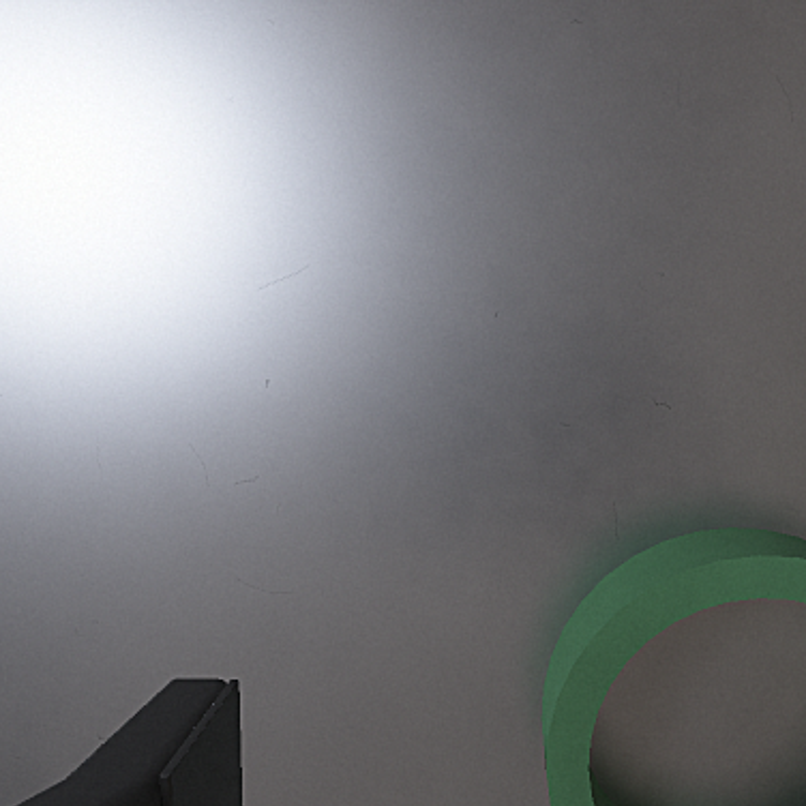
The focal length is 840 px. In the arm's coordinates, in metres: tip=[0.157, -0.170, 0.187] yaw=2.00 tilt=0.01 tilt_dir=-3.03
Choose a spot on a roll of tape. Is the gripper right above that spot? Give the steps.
Roll of tape: at (704, 581)
Spot straight below the gripper: (520, 551)
Error right in the image ≈ 0.040 m
Error up in the image ≈ 0.000 m
Image right, in the arm's axes = (cos(yaw), sin(yaw)) = (cos(2.00), sin(2.00)) = (-0.416, 0.909)
Image up, in the arm's axes = (-sin(yaw), cos(yaw)) = (-0.909, -0.416)
Move = error right · image right + error up · image up = 0.040 · (-0.416, 0.909) + 0.000 · (-0.909, -0.416) = (-0.017, 0.036) m
Target = tip + move = (0.157, -0.170) + (-0.017, 0.036) = (0.140, -0.134) m
Distance to move = √((-0.017)² + 0.036²) = 0.040 m
Lined up (within 0.02 m)? 0.040 ≥ 0.02, so no
